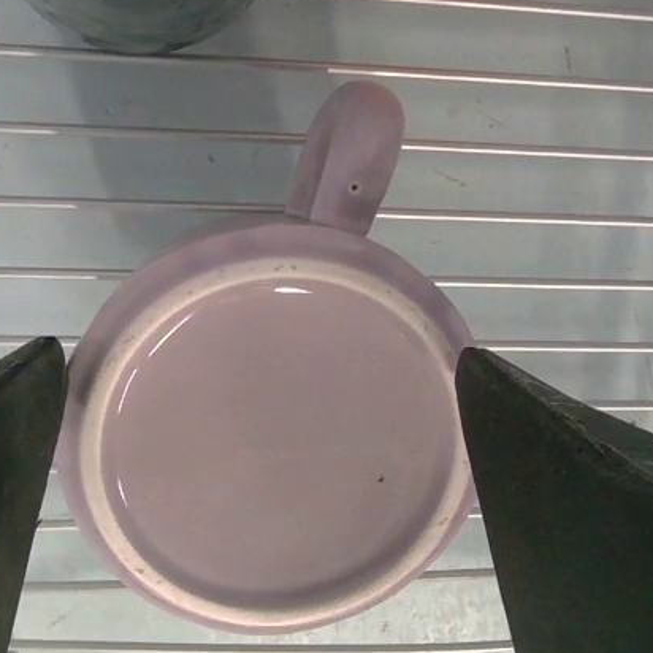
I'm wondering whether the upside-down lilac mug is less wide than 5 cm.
Nope
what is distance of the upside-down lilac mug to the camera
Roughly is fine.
15 cm
